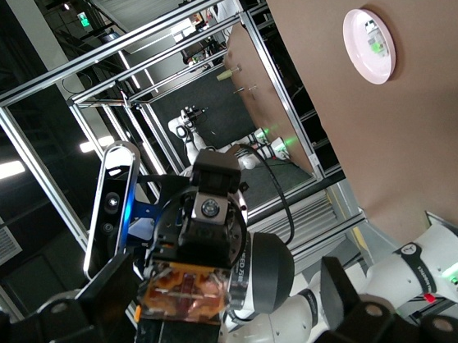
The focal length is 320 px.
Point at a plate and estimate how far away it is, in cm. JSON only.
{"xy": [368, 39], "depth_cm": 74.9}
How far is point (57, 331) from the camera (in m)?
0.091
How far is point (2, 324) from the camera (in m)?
0.094
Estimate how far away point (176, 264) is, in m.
0.218
